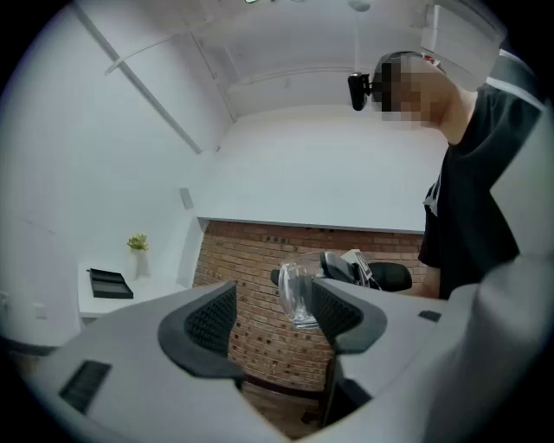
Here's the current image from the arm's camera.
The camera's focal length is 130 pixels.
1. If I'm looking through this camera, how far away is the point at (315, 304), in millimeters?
88 mm.
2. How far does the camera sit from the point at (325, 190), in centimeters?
94.7 cm.
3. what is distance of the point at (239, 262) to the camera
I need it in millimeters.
1067 mm.
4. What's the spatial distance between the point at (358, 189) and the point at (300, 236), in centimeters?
57.6 cm.
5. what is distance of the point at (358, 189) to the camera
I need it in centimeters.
88.3 cm.
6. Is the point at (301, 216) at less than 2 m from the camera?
Yes.
